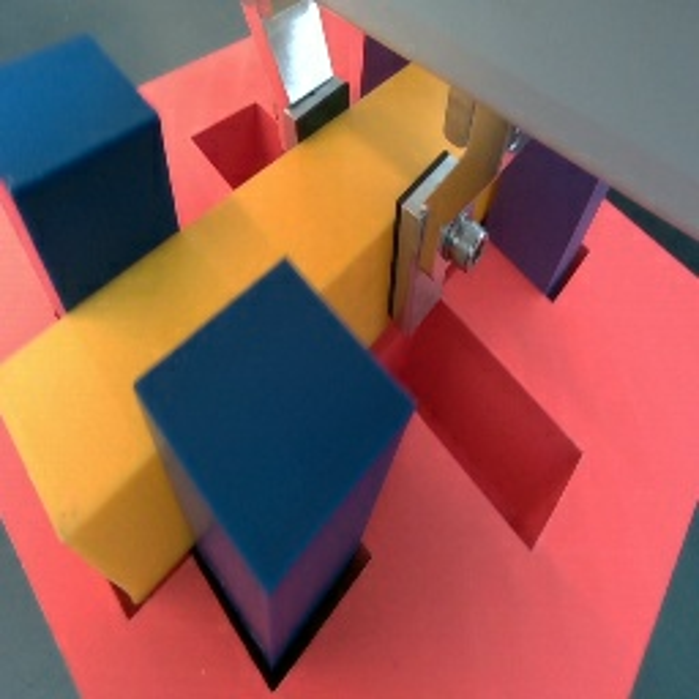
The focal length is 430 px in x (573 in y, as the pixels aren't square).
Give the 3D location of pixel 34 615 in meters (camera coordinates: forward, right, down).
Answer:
(0.140, -0.102, 0.067)

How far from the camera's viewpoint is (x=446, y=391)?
0.561 ft

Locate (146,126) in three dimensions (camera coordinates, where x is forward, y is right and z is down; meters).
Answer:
(0.086, -0.040, -0.034)

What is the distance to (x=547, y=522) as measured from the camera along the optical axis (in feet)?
0.40

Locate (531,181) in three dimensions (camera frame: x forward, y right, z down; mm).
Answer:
(147, 66, -44)

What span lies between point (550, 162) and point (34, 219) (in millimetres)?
143

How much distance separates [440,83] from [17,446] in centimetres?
14.1

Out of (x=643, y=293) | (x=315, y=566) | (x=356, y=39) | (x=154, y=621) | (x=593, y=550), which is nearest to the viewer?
(x=315, y=566)

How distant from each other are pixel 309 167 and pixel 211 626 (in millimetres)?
92

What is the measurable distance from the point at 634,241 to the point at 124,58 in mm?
298

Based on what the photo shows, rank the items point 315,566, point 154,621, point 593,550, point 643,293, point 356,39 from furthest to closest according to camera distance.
point 356,39 → point 643,293 → point 593,550 → point 154,621 → point 315,566

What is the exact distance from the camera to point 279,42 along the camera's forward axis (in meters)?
0.12

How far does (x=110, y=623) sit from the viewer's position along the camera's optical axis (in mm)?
96

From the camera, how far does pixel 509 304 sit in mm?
156

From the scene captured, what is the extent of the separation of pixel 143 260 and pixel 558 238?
13.3cm

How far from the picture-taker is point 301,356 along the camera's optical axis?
0.07m

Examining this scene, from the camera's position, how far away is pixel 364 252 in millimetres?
107

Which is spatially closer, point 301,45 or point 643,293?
point 301,45

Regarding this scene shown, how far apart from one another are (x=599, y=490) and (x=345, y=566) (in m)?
0.08

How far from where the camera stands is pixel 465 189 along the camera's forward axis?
0.348 ft

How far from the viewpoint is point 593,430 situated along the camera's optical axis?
0.452 feet

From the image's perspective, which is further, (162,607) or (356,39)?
(356,39)

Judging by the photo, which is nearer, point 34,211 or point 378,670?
point 34,211
